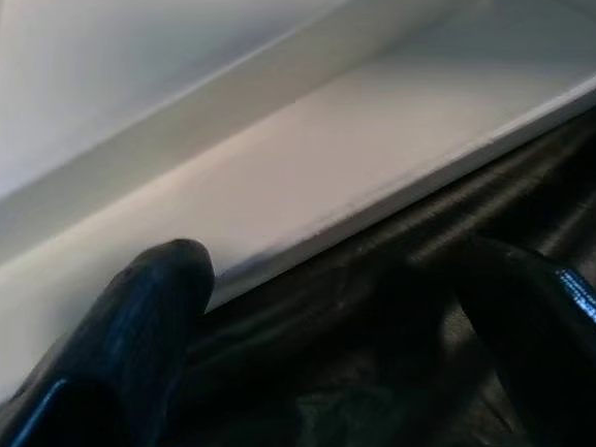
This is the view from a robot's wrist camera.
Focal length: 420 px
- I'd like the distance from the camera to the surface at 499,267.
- The camera is separated from the surface at 499,267 by 3.3in.
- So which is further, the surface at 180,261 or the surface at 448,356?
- Between the surface at 180,261 and the surface at 448,356, the one lying at greater depth is the surface at 448,356.
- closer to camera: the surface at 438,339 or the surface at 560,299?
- In the depth comparison of the surface at 438,339 and the surface at 560,299, the closer one is the surface at 560,299.
